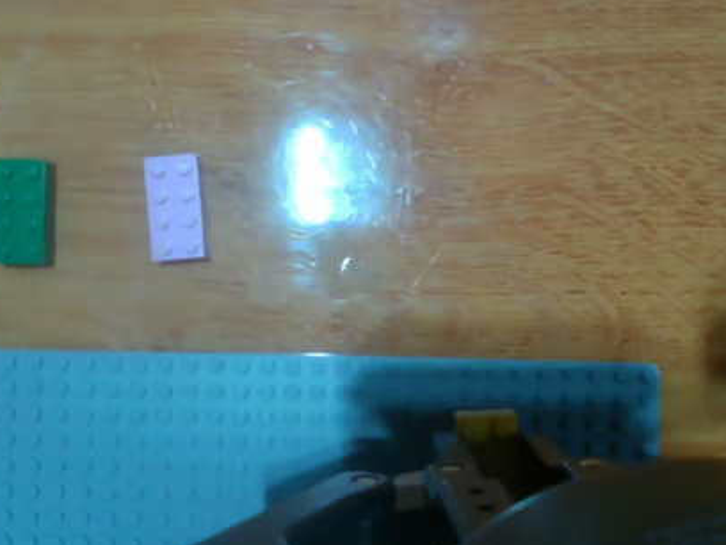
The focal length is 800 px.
Can you tell how far the surface at (385, 57) is from the camera? 25.6 cm.
For this image, determine the depth of the surface at (68, 312). 25.3 cm.
Please tell me the depth of the surface at (516, 22) as seen from the camera. 25.7 cm.
Give me the depth of the surface at (50, 414). 24.8 cm.
How far is the surface at (9, 362) from where the picture was taken? 24.8 cm.
Give the depth of the surface at (591, 118) relative to the camera. 25.8 cm.
Give the depth of the surface at (477, 6) relative to the camera. 25.7 cm.
